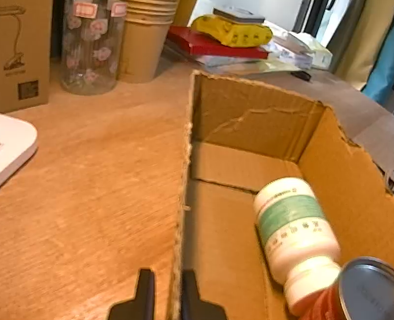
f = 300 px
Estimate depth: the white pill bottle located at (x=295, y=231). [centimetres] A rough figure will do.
Depth: 15 centimetres.
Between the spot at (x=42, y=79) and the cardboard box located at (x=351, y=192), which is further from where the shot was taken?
The spot at (x=42, y=79), by depth.
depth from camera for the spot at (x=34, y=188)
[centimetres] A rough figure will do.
Somewhere near 18 centimetres.
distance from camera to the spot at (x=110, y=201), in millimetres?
I'd say 189 millimetres.
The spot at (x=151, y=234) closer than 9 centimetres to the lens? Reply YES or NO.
NO.
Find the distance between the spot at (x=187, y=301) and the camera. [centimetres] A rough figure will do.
9 centimetres or so.
